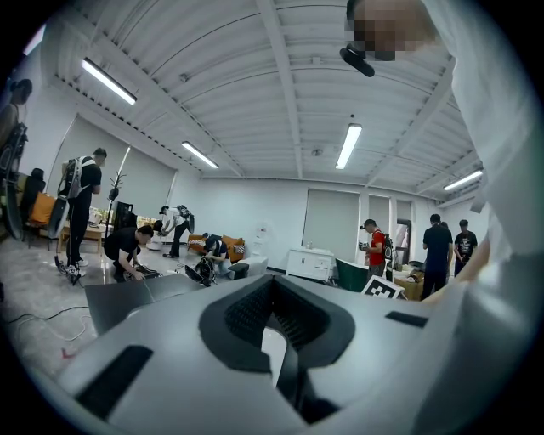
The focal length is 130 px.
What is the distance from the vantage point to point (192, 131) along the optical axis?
6.456 ft

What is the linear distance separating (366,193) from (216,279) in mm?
4262

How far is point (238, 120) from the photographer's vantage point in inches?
75.03

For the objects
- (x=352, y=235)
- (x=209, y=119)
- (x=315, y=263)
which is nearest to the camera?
(x=209, y=119)

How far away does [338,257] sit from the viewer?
3.11 meters

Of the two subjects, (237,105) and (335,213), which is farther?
(335,213)

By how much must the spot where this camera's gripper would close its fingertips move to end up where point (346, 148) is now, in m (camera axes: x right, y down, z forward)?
(1.168, -1.105, 1.605)

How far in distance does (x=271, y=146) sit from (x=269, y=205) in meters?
1.64

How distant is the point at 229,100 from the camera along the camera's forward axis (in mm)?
1492

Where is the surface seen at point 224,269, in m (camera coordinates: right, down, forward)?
(-0.896, 1.055, 2.280)

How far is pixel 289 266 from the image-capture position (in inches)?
108.52

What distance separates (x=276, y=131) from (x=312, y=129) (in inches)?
25.09

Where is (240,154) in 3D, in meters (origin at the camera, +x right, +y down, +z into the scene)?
(-0.794, -1.550, 3.032)

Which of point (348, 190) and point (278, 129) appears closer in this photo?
point (278, 129)

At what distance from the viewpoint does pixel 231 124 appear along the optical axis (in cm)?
201.9

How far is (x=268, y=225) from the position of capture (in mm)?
3588

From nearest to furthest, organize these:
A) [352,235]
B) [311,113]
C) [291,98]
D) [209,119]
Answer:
1. [291,98]
2. [311,113]
3. [209,119]
4. [352,235]

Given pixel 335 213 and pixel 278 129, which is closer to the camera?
pixel 278 129

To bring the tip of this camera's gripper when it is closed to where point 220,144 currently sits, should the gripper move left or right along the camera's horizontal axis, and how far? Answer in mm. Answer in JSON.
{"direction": "left", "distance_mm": 1190}

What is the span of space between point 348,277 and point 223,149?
410.7 centimetres

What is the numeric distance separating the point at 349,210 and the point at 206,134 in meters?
3.97

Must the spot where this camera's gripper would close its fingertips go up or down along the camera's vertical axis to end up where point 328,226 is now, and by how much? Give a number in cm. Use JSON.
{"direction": "down", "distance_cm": 25.5}

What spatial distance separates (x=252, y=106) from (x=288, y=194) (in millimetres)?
2414

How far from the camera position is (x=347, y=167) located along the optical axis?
109.61 inches

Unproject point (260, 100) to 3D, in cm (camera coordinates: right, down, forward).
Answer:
(-15.6, -164.6, 147.6)

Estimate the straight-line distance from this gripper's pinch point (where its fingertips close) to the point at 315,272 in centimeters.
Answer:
292.1

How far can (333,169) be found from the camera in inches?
119.23
